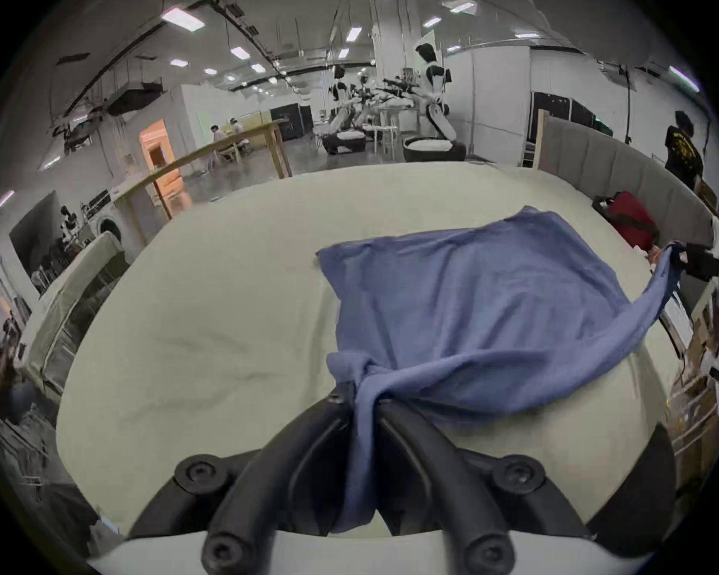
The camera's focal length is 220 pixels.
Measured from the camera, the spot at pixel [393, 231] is 0.44m away.
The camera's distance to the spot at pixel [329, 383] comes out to 0.23m.
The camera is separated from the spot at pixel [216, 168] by 4.77m.
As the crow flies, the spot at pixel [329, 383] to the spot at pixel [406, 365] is 0.09m.
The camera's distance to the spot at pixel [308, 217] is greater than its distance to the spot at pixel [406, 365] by 0.33m.
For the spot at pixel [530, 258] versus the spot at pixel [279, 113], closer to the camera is the spot at pixel [530, 258].
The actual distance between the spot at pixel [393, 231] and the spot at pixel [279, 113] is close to 8.00m.
